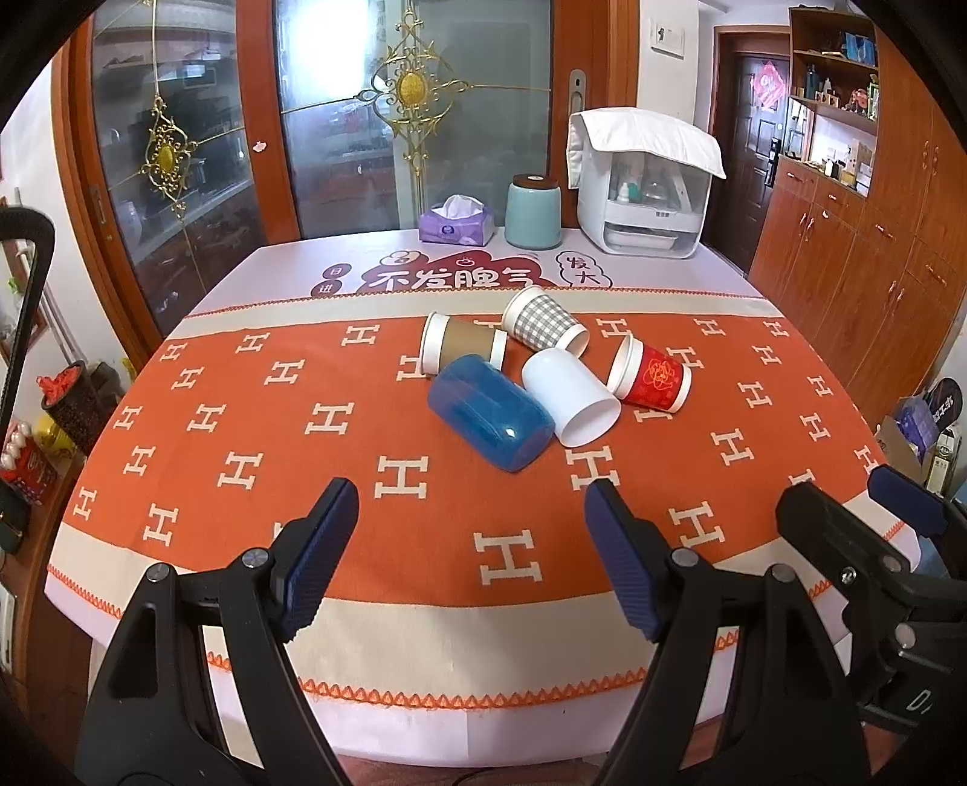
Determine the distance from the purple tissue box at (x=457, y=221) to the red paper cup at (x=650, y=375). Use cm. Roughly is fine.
50 cm
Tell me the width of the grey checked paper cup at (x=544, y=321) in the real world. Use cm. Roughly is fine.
6 cm
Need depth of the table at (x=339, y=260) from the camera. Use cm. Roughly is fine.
67 cm
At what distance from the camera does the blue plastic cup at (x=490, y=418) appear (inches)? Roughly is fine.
12 in
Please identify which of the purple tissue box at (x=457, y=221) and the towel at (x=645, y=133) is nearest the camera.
the towel
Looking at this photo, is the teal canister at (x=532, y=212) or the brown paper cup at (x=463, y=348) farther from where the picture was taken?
the teal canister
